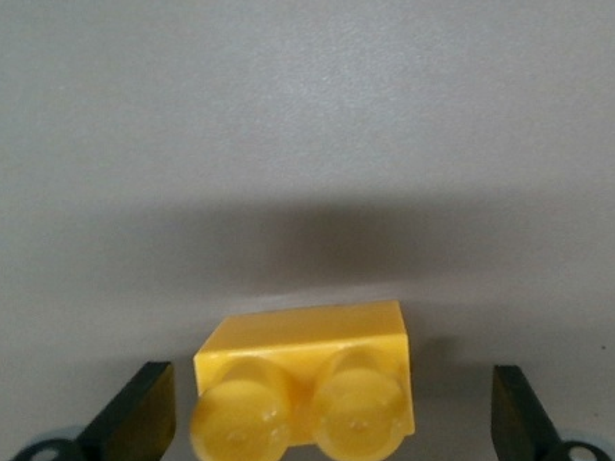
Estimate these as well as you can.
For the small two-stud yellow block, is its width over 4cm?
A: Yes
B: No
A
depth from camera for the small two-stud yellow block
A: 16.2cm
B: 8.8cm
A
